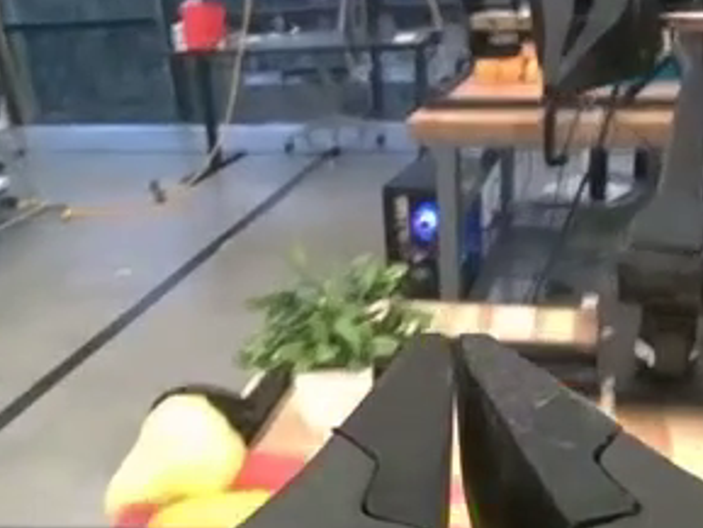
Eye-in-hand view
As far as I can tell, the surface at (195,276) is 11 ft from the camera.
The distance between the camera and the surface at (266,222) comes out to 13 ft.
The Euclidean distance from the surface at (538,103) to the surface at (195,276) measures 6 ft.
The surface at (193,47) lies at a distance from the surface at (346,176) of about 4 ft.
